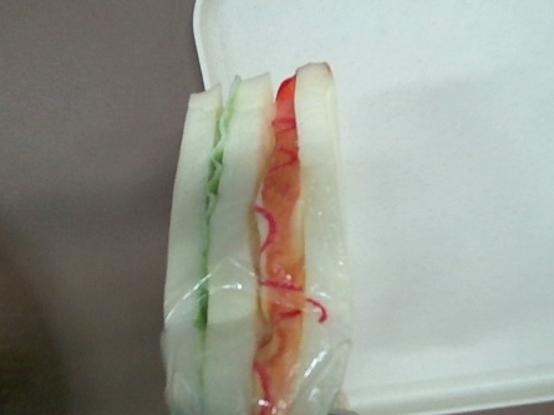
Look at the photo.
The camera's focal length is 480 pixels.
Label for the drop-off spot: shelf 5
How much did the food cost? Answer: Can't tell from the photo.
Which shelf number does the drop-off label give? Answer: Shelf 5
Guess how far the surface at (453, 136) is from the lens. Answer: About 256mm.
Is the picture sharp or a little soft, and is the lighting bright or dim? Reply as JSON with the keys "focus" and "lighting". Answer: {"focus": "a little soft", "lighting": "dim"}
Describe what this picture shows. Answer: A sandwich on white bread with green and red fillings, partly wrapped in clear plastic, is seen against a white tray-like surface and a dull brownish-grey background.
